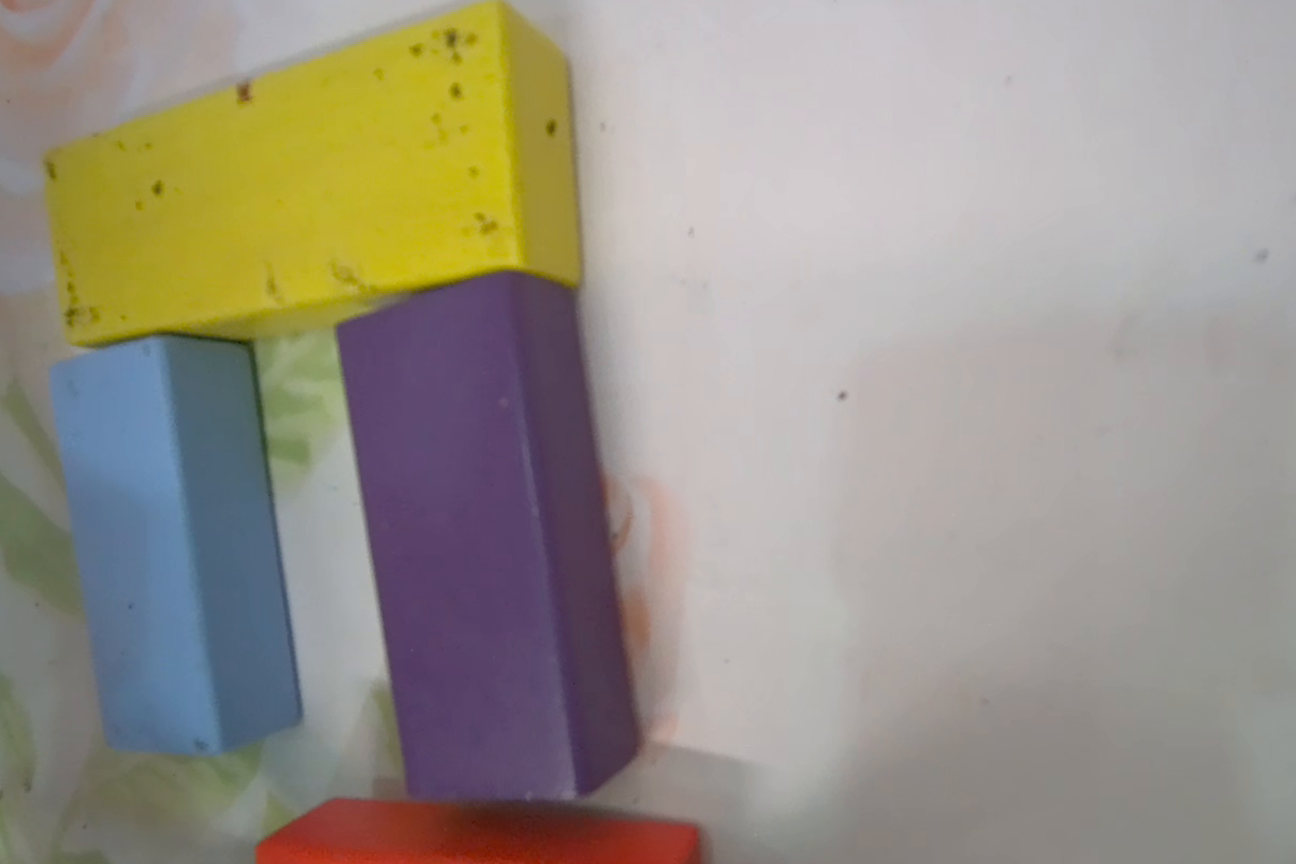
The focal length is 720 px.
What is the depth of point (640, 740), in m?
0.102
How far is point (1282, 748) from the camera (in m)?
0.075
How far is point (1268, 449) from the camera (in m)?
0.073
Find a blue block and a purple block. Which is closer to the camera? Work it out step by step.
Blue block: pixel (157, 408), depth ≈ 11.0 cm
Purple block: pixel (465, 363), depth ≈ 8.9 cm
Compare the depths: 8.9 < 11.0
Closer to the camera: purple block
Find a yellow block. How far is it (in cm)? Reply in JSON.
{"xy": [379, 171], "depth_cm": 9.1}
